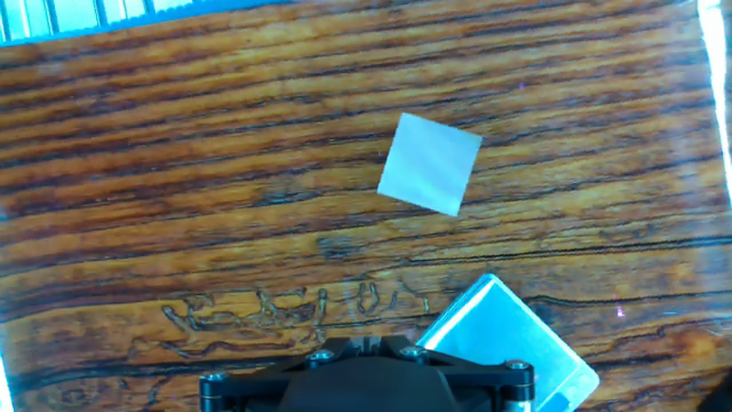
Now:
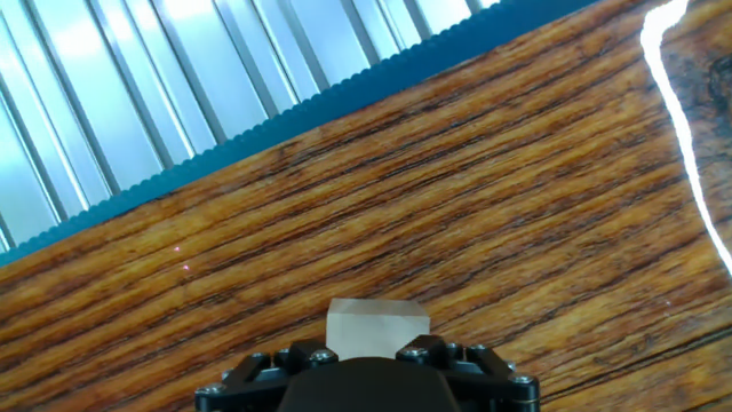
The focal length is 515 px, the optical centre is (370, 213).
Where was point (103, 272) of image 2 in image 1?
[220, 52]
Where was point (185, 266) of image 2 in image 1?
[288, 65]
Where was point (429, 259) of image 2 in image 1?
[487, 114]
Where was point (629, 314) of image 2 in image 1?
[640, 203]
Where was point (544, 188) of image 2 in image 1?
[601, 80]
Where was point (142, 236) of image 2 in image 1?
[259, 30]
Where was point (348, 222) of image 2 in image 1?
[429, 65]
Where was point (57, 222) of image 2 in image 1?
[193, 1]
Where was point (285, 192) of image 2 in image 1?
[384, 26]
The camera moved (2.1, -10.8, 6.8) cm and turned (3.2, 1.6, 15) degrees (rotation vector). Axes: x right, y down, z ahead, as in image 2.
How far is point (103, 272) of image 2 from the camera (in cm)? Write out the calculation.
Same point in image 1: (220, 52)
Lens distortion: small
With the camera's turn undone = (220, 52) rotated by (-3.2, -1.6, -15) degrees = (174, 127)
Disparity in y = 127 − 272 = -145 px
Pixels from centre = 127 − 213 = -86 px
Depth = (focal length × move down − pixels from centre × move ahead) / disparity = (515 × (-10.8) − (-86) × 6.8) / (-145) = (-5562 − (-584.8)) / (-145) = -4977.2 / (-145) = 34.3 cm
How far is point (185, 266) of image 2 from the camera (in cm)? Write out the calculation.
Same point in image 1: (288, 65)
Lens distortion: small
With the camera's turn undone = (288, 65) rotated by (-3.2, -1.6, -15) degrees = (243, 122)
Disparity in y = 122 − 266 = -144 px
Pixels from centre = 122 − 213 = -91 px
Depth = (focal length × move down − pixels from centre × move ahead) / disparity = (515 × (-10.8) − (-91) × 6.8) / (-144) = (-5562 − (-618.8)) / (-144) = -4943.2 / (-144) = 34.3 cm
